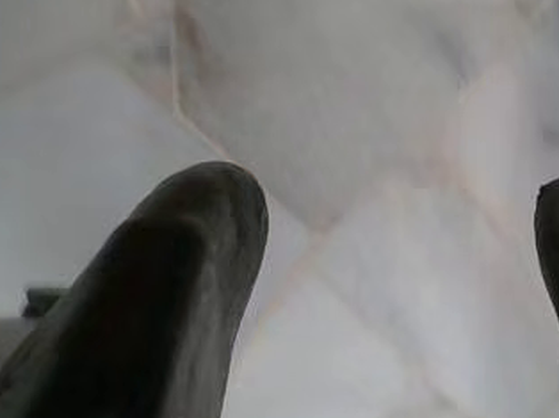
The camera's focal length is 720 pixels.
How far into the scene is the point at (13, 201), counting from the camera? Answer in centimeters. 63.4 cm.
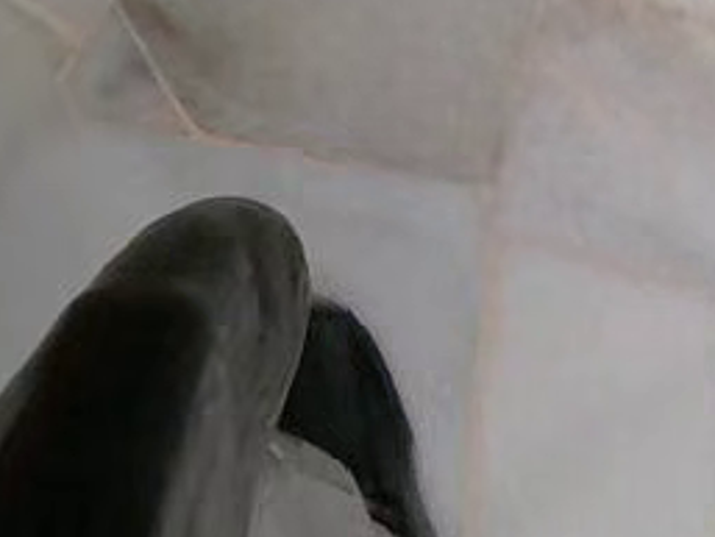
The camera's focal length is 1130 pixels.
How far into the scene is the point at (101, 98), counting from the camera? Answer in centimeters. 64.6 cm.
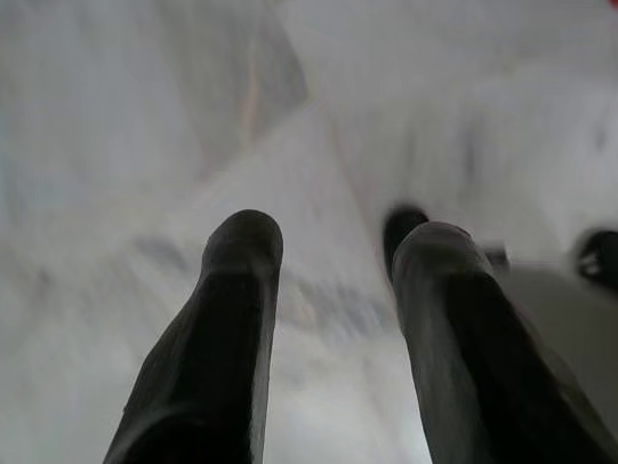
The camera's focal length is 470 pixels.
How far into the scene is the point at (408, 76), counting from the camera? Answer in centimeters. 61.8 cm.
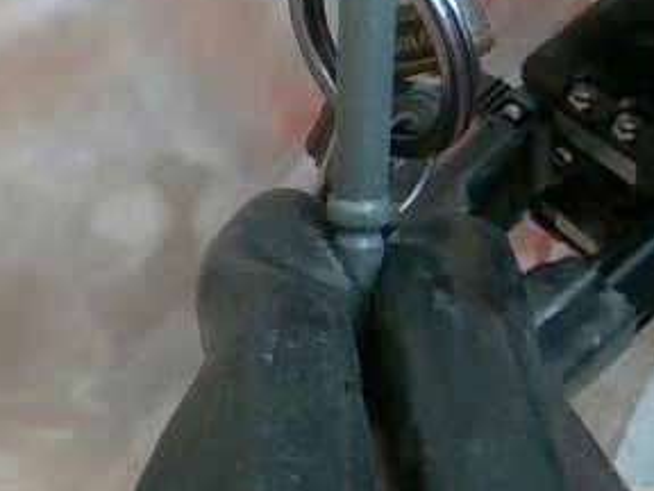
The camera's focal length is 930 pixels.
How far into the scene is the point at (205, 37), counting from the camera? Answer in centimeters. 24.1 cm.
